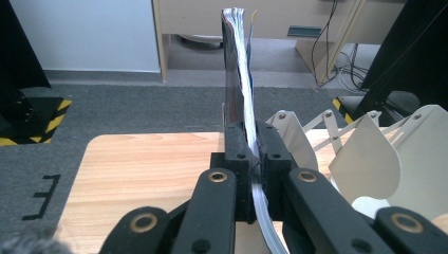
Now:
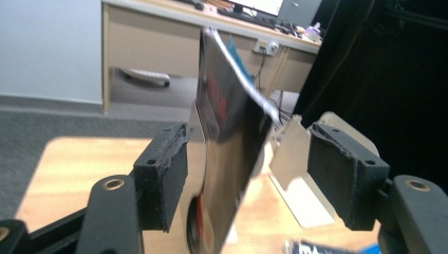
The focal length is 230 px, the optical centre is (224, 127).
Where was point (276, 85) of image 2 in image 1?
[348, 37]
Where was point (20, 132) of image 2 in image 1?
[96, 104]
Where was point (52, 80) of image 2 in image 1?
[114, 54]
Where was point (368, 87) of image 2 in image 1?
out of view
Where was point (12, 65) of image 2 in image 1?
[81, 42]
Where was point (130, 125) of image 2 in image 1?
[187, 93]
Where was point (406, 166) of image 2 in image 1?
out of view
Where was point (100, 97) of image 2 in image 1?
[158, 67]
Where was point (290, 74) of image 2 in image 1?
[369, 21]
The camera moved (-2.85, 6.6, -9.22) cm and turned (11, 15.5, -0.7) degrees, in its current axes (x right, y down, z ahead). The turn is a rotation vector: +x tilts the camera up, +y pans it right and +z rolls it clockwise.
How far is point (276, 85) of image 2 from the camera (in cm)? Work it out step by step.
In image 1: (348, 37)
Lens distortion: small
Without the rotation = (348, 37) rotated by (-11, -15.5, 0.7) degrees = (273, 92)
Disparity in y = 92 - 85 = 7 px, too small to triangulate
Estimated depth: about 184.7 cm
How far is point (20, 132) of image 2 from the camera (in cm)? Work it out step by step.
In image 1: (96, 104)
Lens distortion: small
Without the rotation = (96, 104) rotated by (-11, -15.5, 0.7) degrees = (-2, 146)
Disparity in x = -2 - 20 = -22 px
Pixels from centre = -2 - 224 = -226 px
Depth = (focal length * move right - pixels from centre * move ahead) / disparity = (230 * (-2.85) - (-226) * (-9.22)) / (-22) = (-655.5 - 2083.72) / (-22) = -2739.22 / (-22) = 124.5 cm
